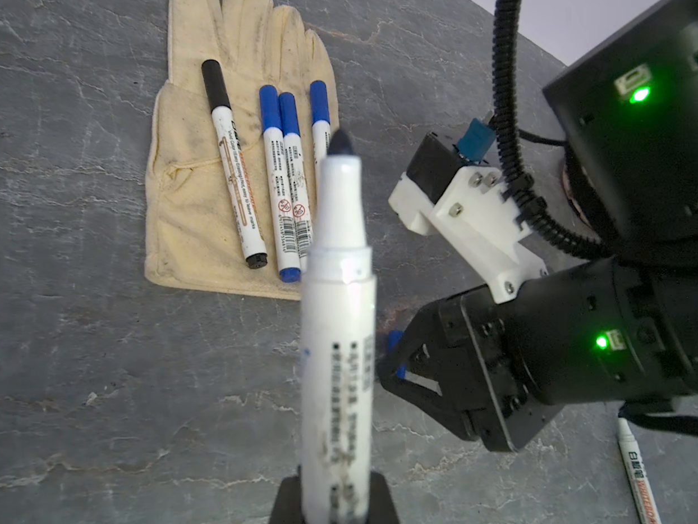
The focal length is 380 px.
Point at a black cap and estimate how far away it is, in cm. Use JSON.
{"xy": [210, 69], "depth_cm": 25.5}
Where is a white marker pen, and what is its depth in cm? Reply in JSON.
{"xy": [337, 279], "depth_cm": 6.2}
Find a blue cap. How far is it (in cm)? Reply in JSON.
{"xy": [318, 90], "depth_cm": 29.1}
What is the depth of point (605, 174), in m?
0.117
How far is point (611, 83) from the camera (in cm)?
10.5
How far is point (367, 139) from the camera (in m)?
0.331
